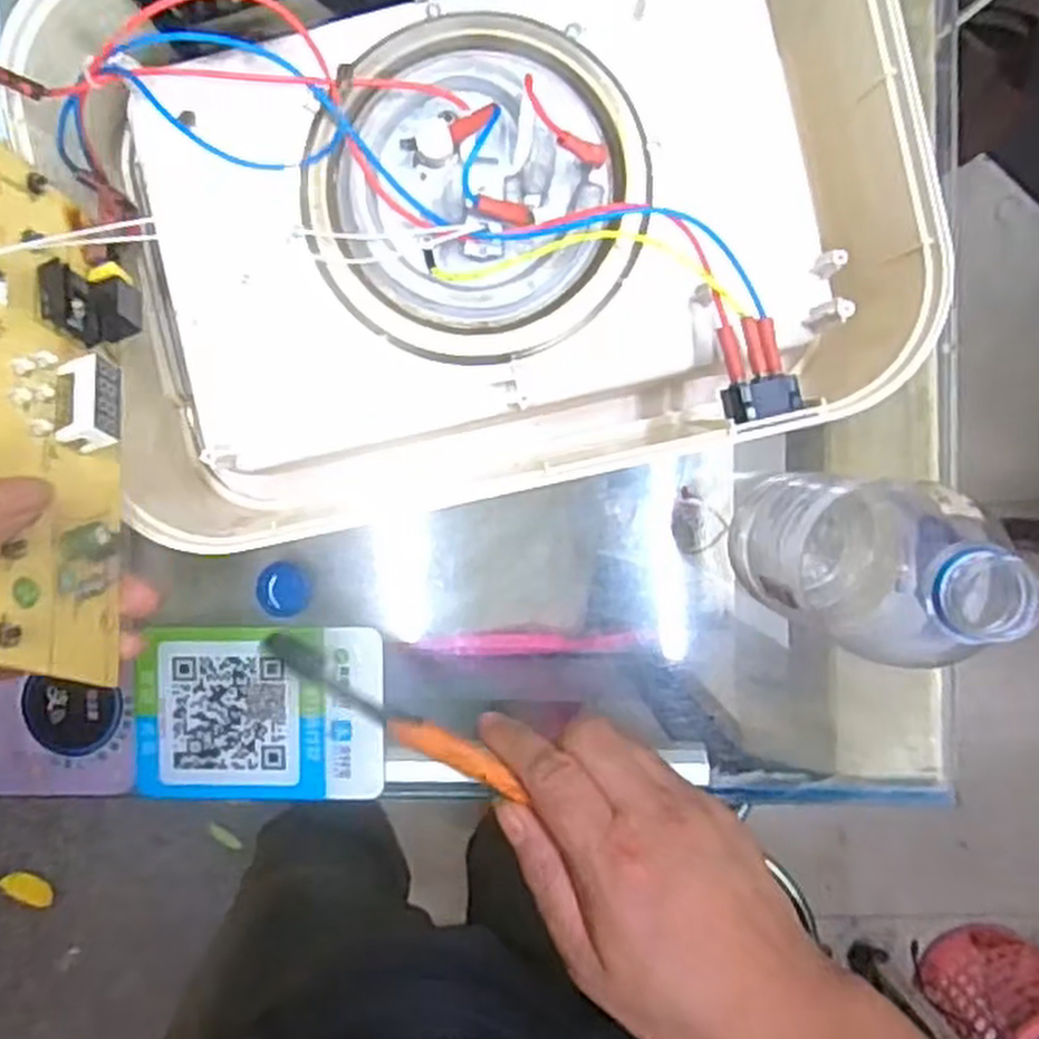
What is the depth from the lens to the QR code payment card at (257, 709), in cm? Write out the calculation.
Edge pixels: (134, 733), (383, 733)
Physical size parallel to the image plane ≈ 12.6 cm
Apparent size = 383 - 134 = 249 px
Focal length ≈ 890 px
Depth = focal length * physical size / apparent size = 890 * 12.6 / 249 = 45.0 cm
